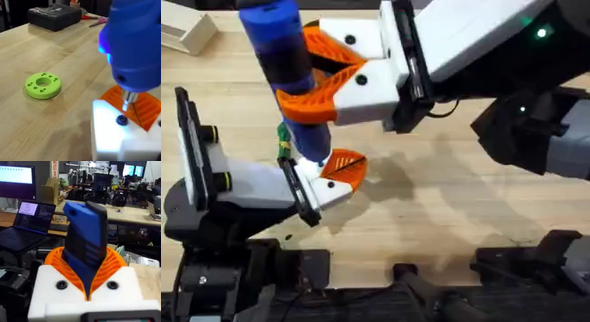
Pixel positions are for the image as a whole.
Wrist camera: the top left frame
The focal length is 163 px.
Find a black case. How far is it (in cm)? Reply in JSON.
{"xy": [54, 16], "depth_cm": 70.0}
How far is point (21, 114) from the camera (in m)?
0.347
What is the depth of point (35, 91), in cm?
37.8
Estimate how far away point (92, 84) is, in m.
0.455
